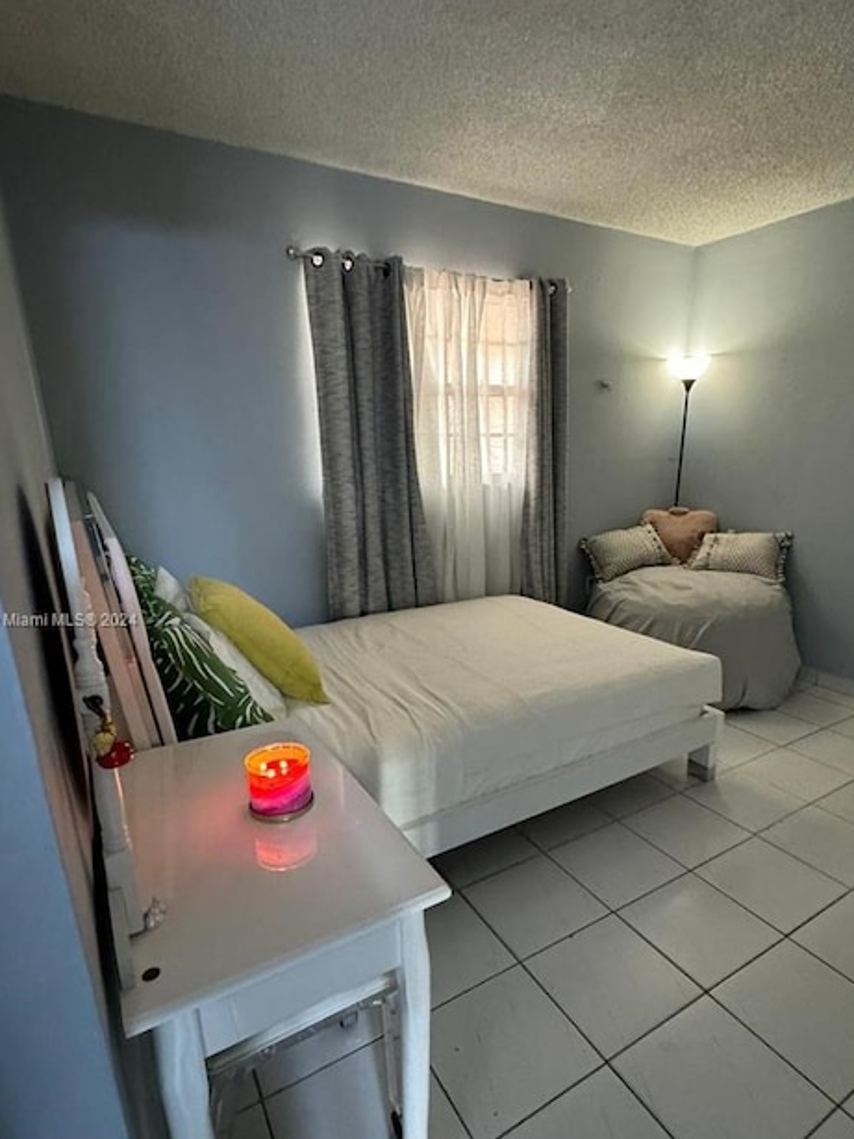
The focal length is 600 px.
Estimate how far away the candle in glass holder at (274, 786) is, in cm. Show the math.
Opposite edges: (280, 742), (280, 820)
Physical size ~ 13.3 cm
Size in pixels = 820 - 742 = 78 px
Distance = focal length * physical size / size in pixels = 600 * 13.3 / 78 = 102.3 cm
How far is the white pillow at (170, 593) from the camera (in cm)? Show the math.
Opposite edges: (157, 567), (190, 611)
Physical size ~ 16.7 cm
Size in pixels = sqrt((190 - 157)**2 + (611 - 567)**2) = 55 px
Distance = focal length * physical size / size in pixels = 600 * 16.7 / 55 = 182.2 cm
